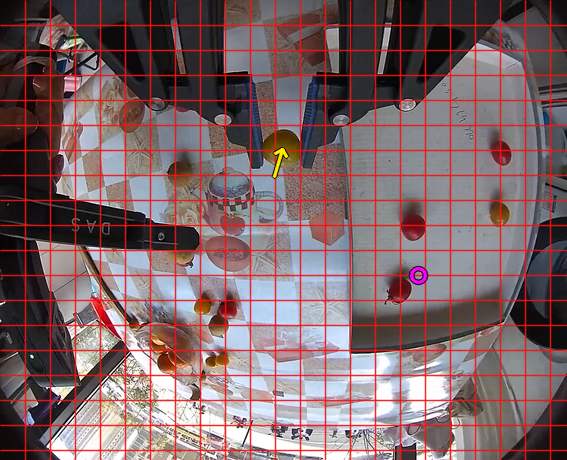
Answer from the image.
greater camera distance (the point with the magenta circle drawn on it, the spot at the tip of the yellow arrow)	point with the magenta circle drawn on it
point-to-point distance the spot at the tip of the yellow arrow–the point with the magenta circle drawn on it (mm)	176
